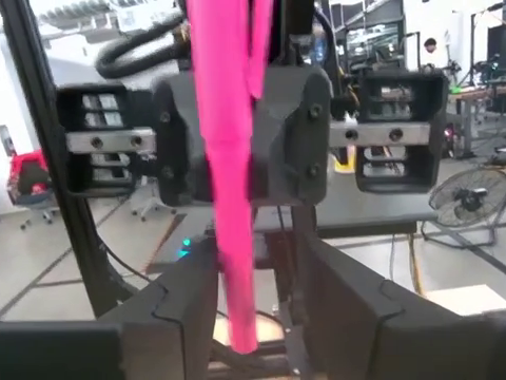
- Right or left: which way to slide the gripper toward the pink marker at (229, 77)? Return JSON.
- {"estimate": "left"}
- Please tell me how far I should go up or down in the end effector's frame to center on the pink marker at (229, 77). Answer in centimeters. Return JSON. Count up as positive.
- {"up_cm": 5}
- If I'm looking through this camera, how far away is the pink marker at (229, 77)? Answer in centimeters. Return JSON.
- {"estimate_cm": 7}
